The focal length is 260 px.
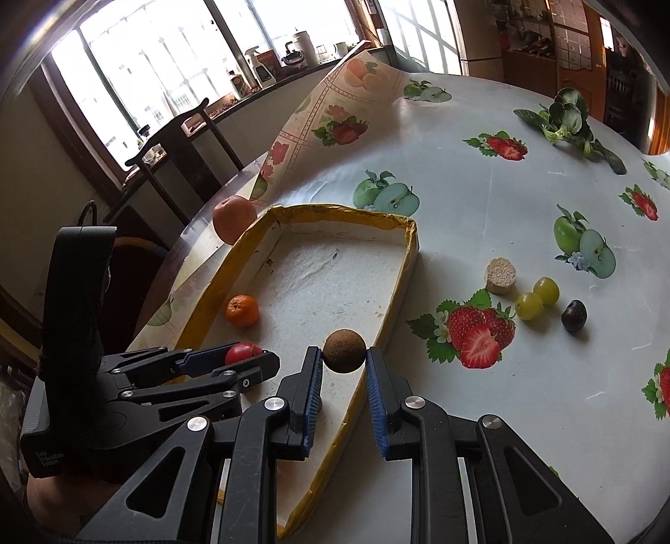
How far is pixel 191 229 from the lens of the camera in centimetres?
54.3

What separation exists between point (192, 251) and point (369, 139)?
0.41 metres

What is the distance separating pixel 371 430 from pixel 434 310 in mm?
115

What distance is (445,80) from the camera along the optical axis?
13.42 inches

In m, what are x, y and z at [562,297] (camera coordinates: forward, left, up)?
(0.175, -0.205, -0.009)

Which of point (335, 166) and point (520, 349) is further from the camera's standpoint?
point (335, 166)

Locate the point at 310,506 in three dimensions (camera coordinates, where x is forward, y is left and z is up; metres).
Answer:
(0.129, 0.021, -0.150)

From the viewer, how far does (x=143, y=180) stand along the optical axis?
0.81m

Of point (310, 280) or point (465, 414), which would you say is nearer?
point (465, 414)

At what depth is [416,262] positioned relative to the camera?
250mm

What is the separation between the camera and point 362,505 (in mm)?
139

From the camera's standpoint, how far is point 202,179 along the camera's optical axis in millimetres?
973

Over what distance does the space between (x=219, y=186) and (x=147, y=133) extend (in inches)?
18.89

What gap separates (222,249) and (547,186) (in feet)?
1.54

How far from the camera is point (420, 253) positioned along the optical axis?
0.25 m

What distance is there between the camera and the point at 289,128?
359 millimetres

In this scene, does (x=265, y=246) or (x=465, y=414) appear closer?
(x=465, y=414)
